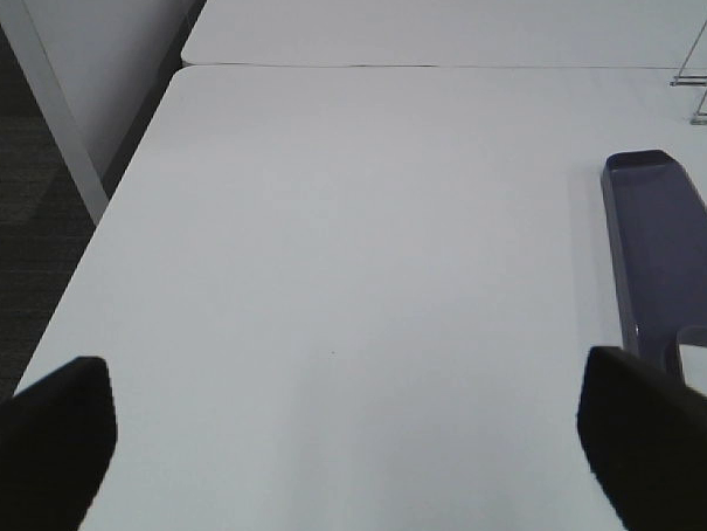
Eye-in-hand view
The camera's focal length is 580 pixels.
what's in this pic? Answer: A mostly empty white tabletop with a dark tray-like item near the right edge.
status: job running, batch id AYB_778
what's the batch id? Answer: AYB_778
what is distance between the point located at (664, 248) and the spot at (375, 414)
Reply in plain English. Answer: The point located at (664, 248) and the spot at (375, 414) sit about 28.4 cm from each other.
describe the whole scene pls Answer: A white tabletop fills most of the view and is nearly clear, with a dark, shallow tray-like object on the right. Another white surface sits behind it, with part of a metal wire frame at the upper right. Dark flooring shows on the left.
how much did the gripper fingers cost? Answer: Can't tell from the photo.
